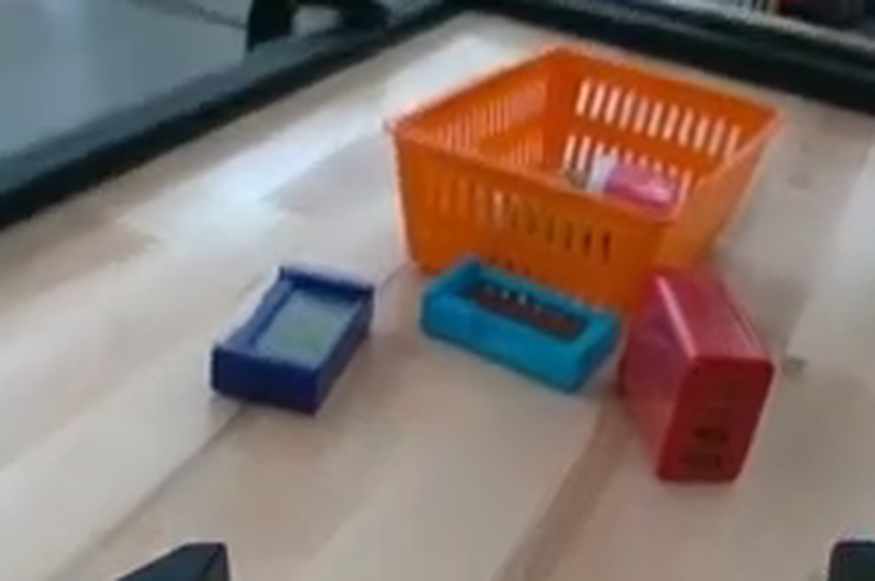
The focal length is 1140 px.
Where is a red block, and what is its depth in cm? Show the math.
Location: (691, 362)
Edge pixels: (663, 478), (723, 284)
Size in pixels = √((723 − 663)² + (478 − 284)²) = 203 px
Actual size ≈ 6.3 cm
Distance from the camera = focal length × actual size ÷ size in pixels = 1140 × 6.3 ÷ 203 = 35.4 cm
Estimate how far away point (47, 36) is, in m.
3.08
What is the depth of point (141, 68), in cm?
299.1
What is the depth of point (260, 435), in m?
0.34
